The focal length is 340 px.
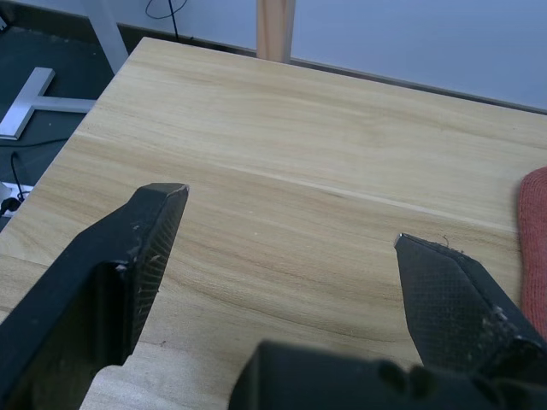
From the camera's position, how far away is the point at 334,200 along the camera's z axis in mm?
188

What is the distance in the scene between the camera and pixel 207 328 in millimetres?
159

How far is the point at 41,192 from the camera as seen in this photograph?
8.00 inches

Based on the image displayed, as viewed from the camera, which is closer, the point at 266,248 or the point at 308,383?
the point at 308,383

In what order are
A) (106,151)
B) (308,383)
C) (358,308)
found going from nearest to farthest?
1. (308,383)
2. (358,308)
3. (106,151)

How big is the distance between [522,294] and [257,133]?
170mm

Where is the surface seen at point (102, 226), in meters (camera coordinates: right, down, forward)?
(-0.035, 0.004, 0.068)

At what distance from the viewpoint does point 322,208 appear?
0.609ft

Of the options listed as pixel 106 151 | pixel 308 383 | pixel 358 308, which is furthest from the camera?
pixel 106 151

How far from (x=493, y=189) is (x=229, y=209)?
0.145 meters

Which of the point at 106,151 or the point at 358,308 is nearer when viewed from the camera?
the point at 358,308

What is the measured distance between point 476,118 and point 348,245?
0.120m

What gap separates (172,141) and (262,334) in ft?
0.464

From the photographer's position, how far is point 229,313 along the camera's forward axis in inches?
6.34

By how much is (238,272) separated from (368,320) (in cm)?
6.7

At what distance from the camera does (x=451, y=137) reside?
20.2 cm

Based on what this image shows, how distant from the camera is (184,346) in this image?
0.155 meters

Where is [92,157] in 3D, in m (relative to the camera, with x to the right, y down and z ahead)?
(-0.118, -0.031, 0.215)

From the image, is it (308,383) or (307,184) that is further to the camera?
(307,184)

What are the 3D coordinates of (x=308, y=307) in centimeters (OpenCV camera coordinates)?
(1.5, 4.7, 15.7)

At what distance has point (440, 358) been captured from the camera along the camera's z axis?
0.252ft

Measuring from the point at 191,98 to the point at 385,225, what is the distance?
0.168 meters

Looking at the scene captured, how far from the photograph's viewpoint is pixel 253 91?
0.248 metres
